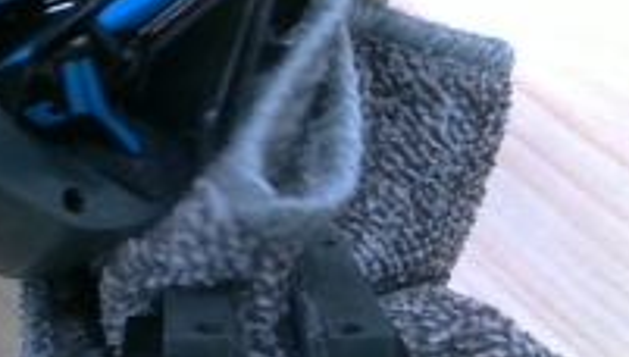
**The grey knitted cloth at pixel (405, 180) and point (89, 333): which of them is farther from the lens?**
The grey knitted cloth at pixel (405, 180).

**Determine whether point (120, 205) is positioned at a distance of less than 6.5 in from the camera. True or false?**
True.

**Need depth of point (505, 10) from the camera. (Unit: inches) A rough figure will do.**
10 in.

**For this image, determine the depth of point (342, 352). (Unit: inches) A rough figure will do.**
3 in.

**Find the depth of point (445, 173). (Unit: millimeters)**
117 mm.

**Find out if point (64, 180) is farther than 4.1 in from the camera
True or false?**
False.

